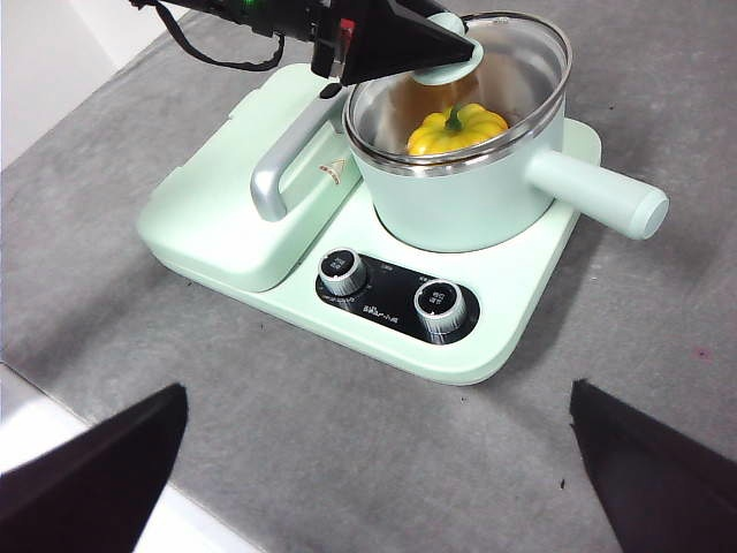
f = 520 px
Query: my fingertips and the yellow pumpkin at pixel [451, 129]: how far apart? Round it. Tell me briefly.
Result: Estimated at 31 centimetres.
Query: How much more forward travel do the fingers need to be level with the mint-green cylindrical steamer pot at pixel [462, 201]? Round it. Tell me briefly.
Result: 23 centimetres forward.
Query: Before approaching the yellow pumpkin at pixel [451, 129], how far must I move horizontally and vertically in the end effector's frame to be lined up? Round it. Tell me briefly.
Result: The gripper should go 6 centimetres right and 3 centimetres up.
